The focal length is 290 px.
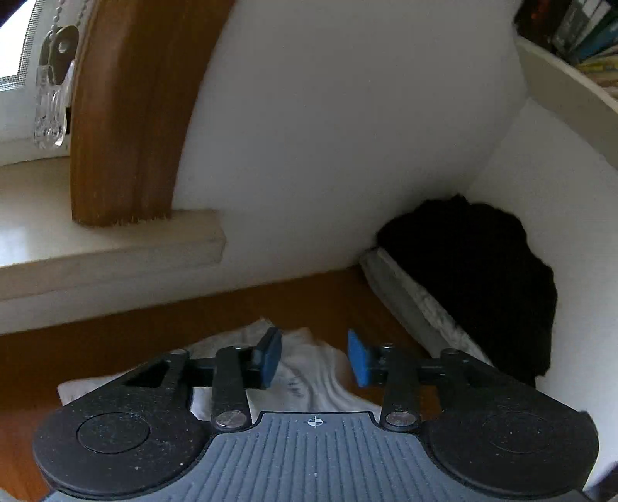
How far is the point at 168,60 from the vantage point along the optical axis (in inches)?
4.21

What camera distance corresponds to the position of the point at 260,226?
273mm

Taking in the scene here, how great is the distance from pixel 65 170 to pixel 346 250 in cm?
34.1

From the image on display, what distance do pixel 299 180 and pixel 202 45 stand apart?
6.40 inches

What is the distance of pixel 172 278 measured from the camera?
0.244 m

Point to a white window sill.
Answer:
(96, 239)

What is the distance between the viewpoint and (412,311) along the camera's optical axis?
0.380 metres

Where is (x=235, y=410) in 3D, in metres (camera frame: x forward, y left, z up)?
(0.066, 0.019, -0.034)

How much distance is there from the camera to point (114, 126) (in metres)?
0.115

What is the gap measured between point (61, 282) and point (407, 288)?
38.7 centimetres

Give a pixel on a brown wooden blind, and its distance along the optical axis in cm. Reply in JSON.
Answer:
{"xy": [123, 116], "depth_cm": 11.4}

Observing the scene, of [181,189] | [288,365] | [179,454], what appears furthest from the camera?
[288,365]

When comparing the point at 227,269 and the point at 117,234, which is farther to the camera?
the point at 227,269

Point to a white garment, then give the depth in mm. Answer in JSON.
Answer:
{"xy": [305, 382], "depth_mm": 241}

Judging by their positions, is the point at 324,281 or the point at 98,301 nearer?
the point at 98,301

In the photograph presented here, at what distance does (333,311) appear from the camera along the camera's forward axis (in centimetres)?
35.9

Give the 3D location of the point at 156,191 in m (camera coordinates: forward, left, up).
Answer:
(0.160, 0.095, 0.050)

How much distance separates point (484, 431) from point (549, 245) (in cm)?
58.5

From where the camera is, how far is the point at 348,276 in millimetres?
424

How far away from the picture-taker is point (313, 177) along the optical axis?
0.889 feet
